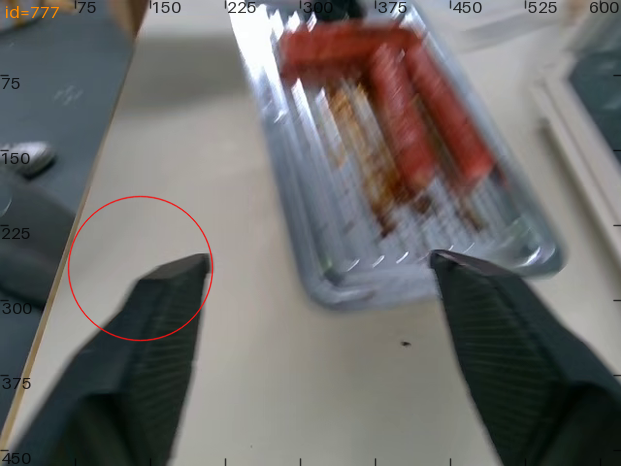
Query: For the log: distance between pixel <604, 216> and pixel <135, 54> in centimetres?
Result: Approx. 35.8 centimeters.
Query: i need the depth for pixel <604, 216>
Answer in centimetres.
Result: Approx. 22.1 centimeters.
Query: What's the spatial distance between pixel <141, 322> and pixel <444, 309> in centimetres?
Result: Approx. 7.0 centimeters.
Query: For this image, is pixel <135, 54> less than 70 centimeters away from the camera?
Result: Yes.
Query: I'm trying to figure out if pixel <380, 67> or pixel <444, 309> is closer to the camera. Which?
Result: Pixel <444, 309>.
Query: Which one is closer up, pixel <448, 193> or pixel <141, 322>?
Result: Pixel <141, 322>.
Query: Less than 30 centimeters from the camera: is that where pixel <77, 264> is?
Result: Yes.
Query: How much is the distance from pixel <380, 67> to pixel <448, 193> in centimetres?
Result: Approx. 10.8 centimeters.
